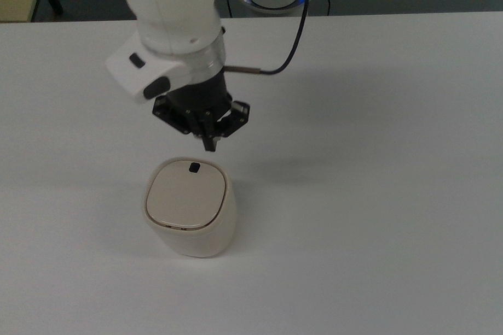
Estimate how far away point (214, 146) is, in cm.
71.9
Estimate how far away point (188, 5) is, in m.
0.458
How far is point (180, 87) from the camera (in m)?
0.562
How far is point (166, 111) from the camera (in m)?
0.651
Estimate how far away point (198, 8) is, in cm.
46.9
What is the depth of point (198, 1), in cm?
46.4
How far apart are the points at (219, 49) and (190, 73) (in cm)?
4.2
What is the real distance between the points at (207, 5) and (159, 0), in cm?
5.0
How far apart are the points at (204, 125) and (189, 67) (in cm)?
14.0
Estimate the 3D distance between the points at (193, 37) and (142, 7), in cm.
5.7
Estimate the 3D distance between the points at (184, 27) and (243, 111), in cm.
18.2
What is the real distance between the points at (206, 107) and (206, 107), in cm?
0.1
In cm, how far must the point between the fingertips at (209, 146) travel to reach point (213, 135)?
5.0
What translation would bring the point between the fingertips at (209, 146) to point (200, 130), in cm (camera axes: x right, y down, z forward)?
-0.2, -1.6, -5.3
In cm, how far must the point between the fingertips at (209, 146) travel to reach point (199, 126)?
6.1
